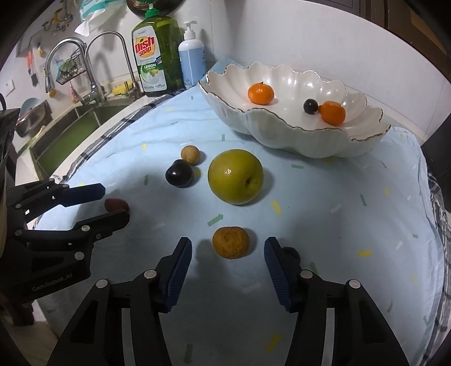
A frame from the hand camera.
If the only one of the small dull orange fruit located at (230,242) and the small tan fruit located at (190,154) left unmoved is the one nearest the lens, is the small tan fruit located at (190,154) left unmoved?
no

Under the rule 'ignore the small tan fruit located at (190,154) unless it is the farther of it and the small dull orange fruit located at (230,242) from the lens', is the small tan fruit located at (190,154) ignored?
no

